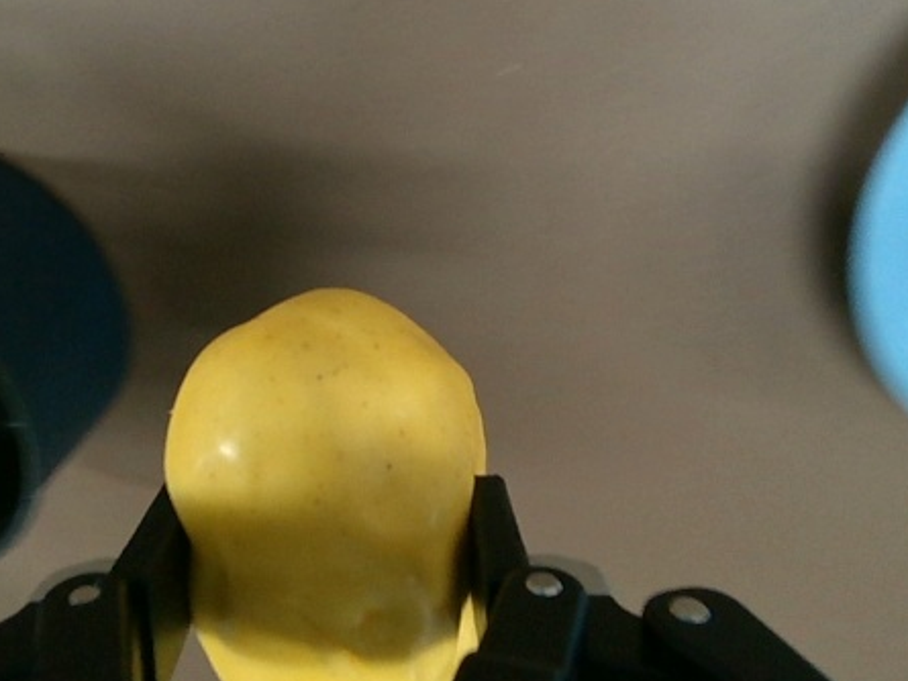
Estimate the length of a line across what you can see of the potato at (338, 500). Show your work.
Physical size ≈ 5.2 cm
Opposite edges: (172, 500), (470, 500)
Size in pixels = 470 - 172 = 298 px
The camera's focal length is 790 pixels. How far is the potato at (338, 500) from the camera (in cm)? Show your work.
Distance = focal length × physical size / size in pixels = 790 × 5.2 / 298 = 13.8 cm
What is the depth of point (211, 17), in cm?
28.7
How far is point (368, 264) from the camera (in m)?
0.316
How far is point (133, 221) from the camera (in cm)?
33.2
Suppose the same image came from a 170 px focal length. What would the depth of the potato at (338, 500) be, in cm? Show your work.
Distance = focal length × physical size / size in pixels = 170 × 5.2 / 298 = 3.0 cm
